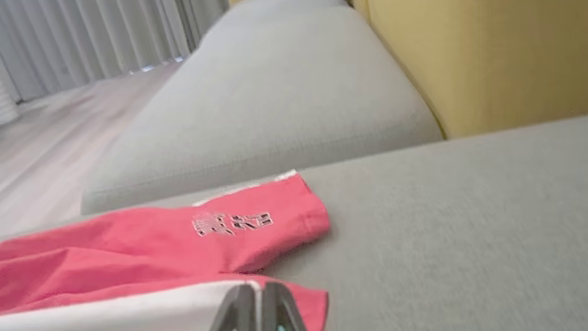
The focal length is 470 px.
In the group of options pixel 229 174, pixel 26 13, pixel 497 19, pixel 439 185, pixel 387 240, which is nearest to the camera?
pixel 387 240

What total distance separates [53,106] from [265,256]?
3.630 meters

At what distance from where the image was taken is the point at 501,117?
23.40 inches

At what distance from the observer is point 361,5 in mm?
1671

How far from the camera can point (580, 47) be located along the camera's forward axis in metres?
0.546

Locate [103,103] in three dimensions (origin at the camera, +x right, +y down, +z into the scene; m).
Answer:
(-1.238, -0.400, 3.071)

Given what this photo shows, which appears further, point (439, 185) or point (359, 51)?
point (359, 51)

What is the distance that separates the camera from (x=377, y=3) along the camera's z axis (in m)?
1.281

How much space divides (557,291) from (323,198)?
0.193m

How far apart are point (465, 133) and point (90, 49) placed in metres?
3.796

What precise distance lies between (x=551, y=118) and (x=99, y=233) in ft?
1.674

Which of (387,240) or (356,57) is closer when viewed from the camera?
(387,240)

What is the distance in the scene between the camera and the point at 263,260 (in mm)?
315

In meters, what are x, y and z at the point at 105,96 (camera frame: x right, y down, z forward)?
(-1.313, -0.480, 3.297)

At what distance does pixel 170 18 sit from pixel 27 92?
55.26 inches

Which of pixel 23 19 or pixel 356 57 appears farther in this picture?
pixel 23 19

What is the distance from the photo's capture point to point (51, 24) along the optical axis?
3771 millimetres

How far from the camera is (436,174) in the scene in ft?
1.314

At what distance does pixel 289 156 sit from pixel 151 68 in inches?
137.56

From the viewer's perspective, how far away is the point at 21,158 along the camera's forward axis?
233.1 cm

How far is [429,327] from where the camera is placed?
9.60 inches

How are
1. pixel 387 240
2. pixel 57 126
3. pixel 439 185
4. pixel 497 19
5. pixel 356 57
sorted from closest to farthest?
pixel 387 240 → pixel 439 185 → pixel 497 19 → pixel 356 57 → pixel 57 126

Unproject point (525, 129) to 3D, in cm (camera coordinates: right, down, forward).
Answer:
(21.3, -3.1, 46.3)
